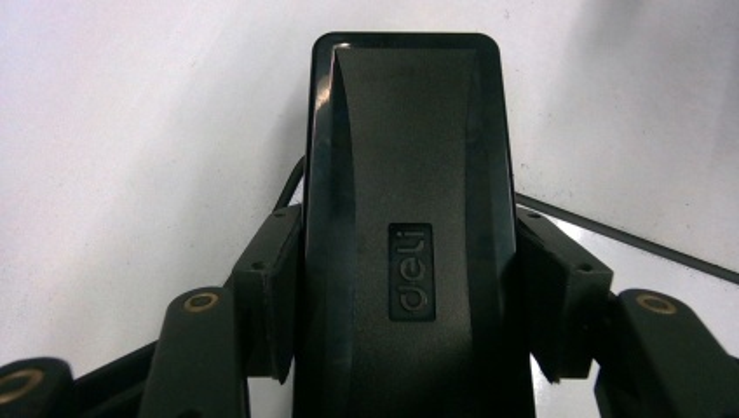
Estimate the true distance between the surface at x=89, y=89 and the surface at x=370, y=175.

Approximately 0.124 metres.

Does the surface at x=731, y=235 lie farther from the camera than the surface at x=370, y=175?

Yes.

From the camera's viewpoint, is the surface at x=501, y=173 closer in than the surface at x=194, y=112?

Yes.

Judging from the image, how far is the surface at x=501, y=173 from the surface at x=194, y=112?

Approximately 0.110 metres.

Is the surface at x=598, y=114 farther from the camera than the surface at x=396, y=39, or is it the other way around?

The surface at x=598, y=114.

